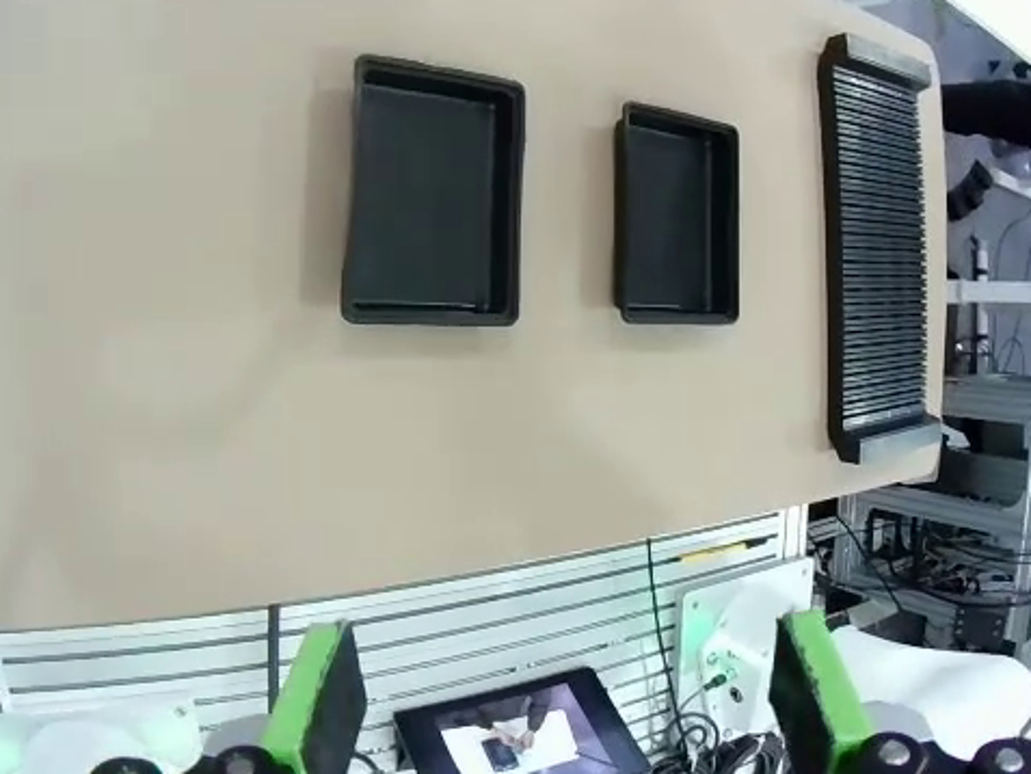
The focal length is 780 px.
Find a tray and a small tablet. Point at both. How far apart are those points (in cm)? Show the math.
Tray: at (439, 130), depth: about 57.0 cm
Small tablet: at (519, 751), depth: about 75.2 cm
Difference in the image plane: about 57.4 cm
Depth difference = 75.2 - 57.0 = 18.2 cm
Distance = sqrt(difference in the image plane^2 + depth difference^2) = sqrt(57.4^2 + 18.2^2) = 60.2 cm
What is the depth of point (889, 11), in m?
2.303
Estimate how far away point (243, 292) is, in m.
0.505
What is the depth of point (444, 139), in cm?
57.3
